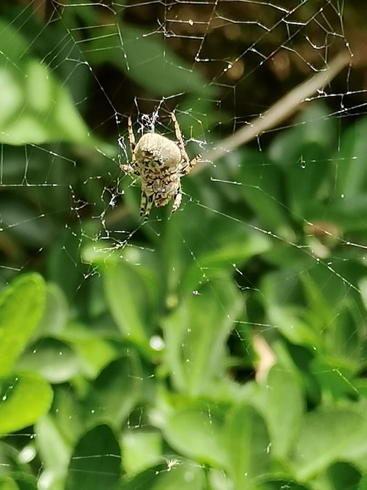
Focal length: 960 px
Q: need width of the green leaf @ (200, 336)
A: 0.011 m
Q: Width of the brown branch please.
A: 0.004 m
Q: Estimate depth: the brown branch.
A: 0.193 m
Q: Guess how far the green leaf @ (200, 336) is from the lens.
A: 0.167 m
